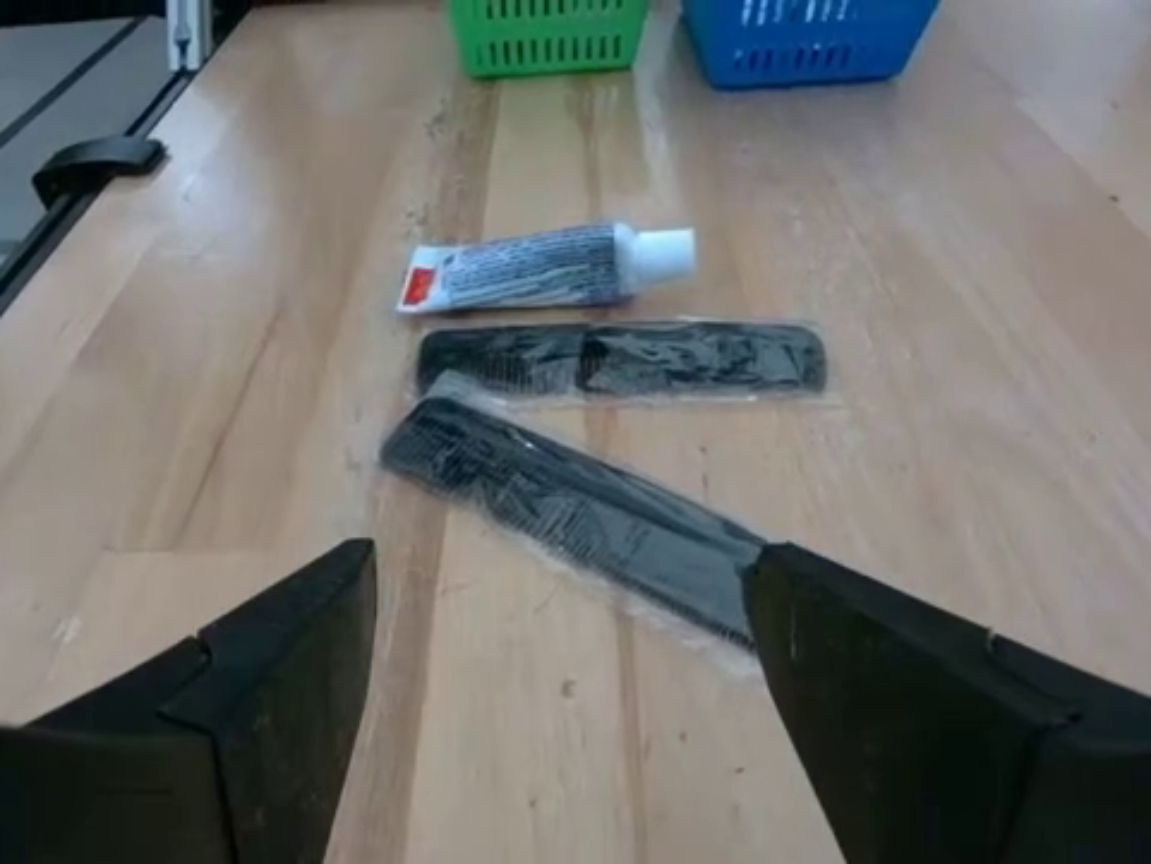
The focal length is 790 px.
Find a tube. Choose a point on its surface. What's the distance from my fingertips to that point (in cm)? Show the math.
Where the fingertips would meet: pixel (554, 572), depth ~ 10.9 cm
Tube: pixel (543, 265), depth ~ 25.3 cm
Forward = object depth - fingertip depth = 25.3 - 10.9 = 14.4 cm
Right of the fingertips ~ 1.0 cm
Down from the fingertips ~ -7.4 cm
Straight-line distance = sqrt(forward**2 + right**2 + down**2) = sqrt(14.4**2 + 1.0**2 + (-7.4)**2) = 16.2 cm
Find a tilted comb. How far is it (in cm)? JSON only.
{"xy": [567, 507], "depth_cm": 20.6}
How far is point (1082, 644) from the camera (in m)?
0.167
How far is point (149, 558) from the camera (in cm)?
20.8
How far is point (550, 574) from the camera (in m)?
0.193
